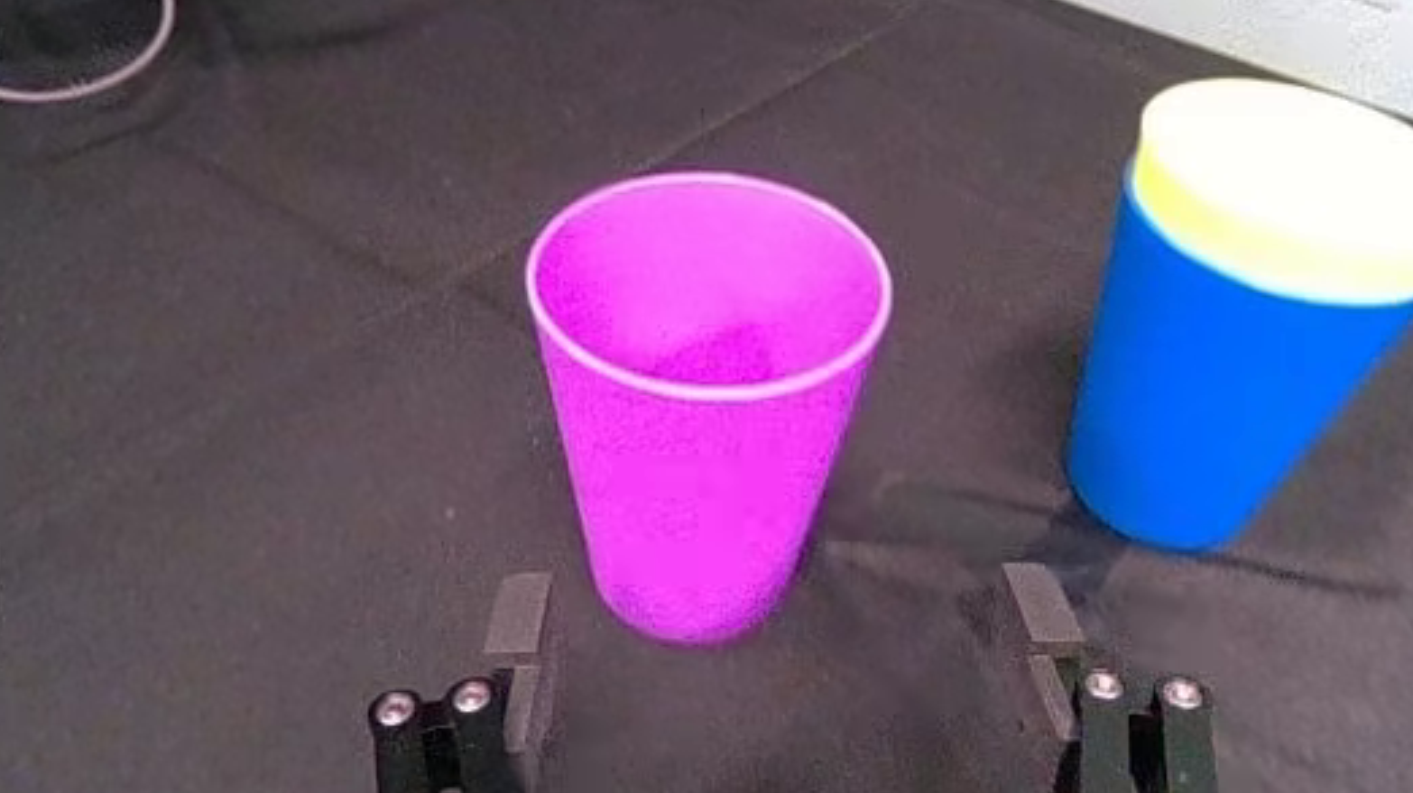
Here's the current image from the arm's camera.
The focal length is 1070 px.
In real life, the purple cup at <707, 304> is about 8.9 centimeters long.
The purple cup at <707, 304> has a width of 5.6 centimeters.
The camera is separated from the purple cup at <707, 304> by 22.5 centimeters.
